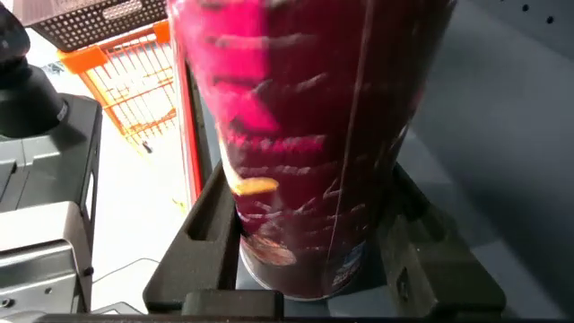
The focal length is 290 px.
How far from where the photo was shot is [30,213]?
0.33 metres

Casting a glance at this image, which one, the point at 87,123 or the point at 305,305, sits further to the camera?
the point at 87,123

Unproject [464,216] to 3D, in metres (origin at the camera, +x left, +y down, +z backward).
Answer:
(-0.099, 0.031, -0.162)

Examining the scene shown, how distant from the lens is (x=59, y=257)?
31.1cm

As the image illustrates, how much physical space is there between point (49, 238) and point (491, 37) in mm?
477

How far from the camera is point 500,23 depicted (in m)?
0.27

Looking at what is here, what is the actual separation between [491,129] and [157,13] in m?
0.64

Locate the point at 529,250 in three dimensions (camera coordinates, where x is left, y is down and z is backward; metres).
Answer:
(-0.123, 0.046, -0.147)

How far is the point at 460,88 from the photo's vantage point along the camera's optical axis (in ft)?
0.72

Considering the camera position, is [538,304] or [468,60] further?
[468,60]

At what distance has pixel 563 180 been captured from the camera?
0.547 ft

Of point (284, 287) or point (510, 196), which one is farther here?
point (510, 196)

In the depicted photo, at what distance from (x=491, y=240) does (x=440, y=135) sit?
0.07m

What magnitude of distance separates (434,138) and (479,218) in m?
0.06

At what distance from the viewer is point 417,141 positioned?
0.20 meters

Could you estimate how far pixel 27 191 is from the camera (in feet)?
1.14

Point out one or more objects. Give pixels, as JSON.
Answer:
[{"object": "orange wire cart", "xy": [134, 76]}]

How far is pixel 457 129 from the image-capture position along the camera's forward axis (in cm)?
19.8
